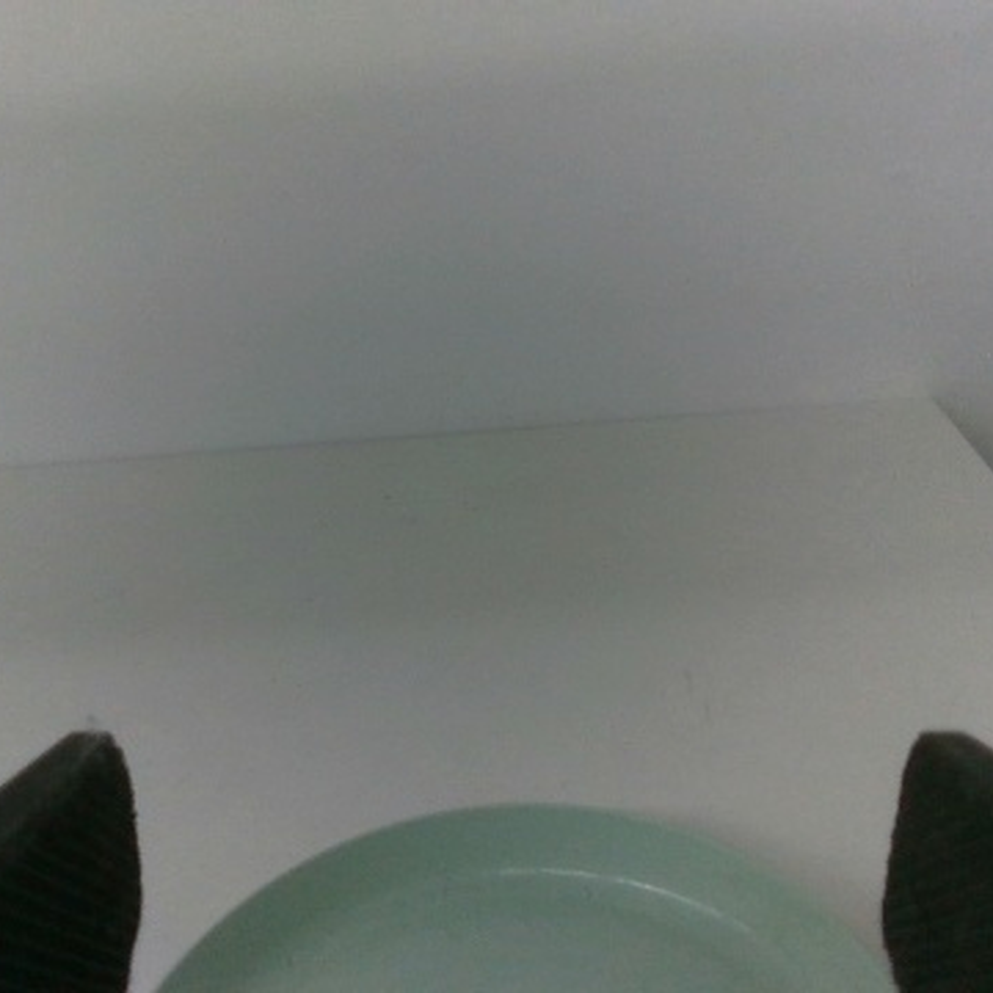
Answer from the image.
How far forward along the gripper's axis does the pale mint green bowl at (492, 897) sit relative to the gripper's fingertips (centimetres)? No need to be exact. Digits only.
19
